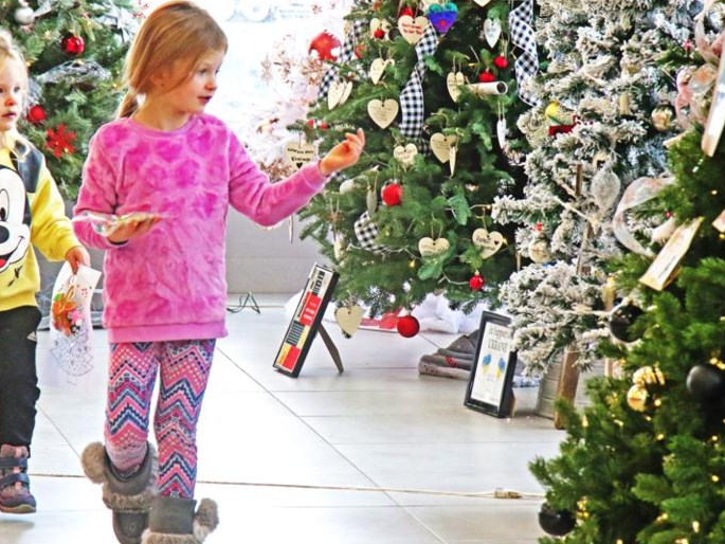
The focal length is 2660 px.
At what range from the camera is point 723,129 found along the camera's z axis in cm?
533

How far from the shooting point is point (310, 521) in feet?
24.9

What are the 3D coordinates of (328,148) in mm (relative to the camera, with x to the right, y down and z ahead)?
(-149, -542, 11676)

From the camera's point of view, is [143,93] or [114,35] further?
[114,35]

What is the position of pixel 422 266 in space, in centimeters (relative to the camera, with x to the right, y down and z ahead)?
(25, -2, 1118)

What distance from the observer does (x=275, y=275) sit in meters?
17.5

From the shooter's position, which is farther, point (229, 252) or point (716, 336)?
point (229, 252)

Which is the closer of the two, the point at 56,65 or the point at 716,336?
the point at 716,336

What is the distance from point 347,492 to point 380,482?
276 millimetres

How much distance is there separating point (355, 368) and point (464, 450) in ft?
9.91

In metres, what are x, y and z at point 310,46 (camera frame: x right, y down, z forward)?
(-0.25, -1.07, 12.58)

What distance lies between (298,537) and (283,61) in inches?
253

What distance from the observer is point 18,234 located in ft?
25.6

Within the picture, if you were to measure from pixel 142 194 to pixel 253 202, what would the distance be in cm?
34

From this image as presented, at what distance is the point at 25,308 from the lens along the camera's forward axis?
7839mm

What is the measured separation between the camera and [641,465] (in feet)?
17.7

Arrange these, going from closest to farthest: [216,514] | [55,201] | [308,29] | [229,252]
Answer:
[216,514]
[55,201]
[308,29]
[229,252]

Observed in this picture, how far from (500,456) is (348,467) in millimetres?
629

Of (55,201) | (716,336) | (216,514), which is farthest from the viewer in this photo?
(55,201)

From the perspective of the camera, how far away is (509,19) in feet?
36.1

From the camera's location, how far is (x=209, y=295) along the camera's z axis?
6.59 metres

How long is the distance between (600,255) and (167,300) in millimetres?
3413

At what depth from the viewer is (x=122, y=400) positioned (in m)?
6.56
